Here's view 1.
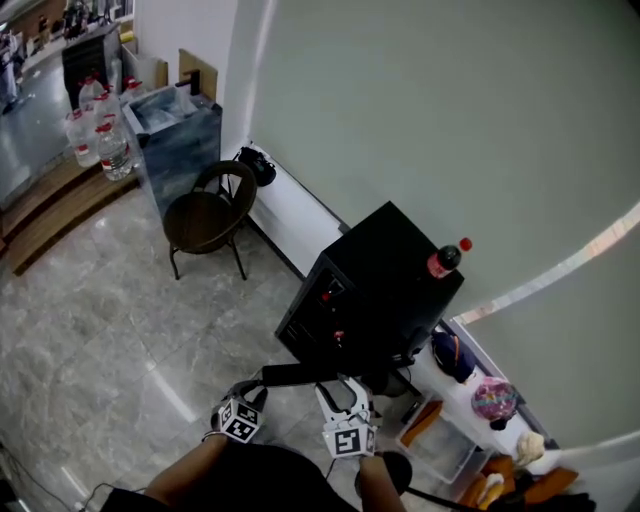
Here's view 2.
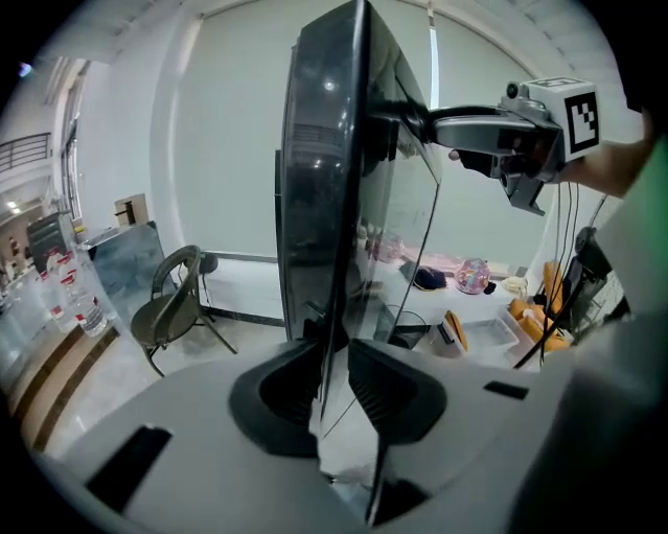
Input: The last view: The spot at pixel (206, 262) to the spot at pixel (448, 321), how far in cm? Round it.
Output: roughly 171cm
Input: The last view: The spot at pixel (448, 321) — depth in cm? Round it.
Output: roughly 89cm
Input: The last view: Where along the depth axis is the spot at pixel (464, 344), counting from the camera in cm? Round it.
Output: roughly 72cm
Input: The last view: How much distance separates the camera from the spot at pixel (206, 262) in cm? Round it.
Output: roughly 92cm
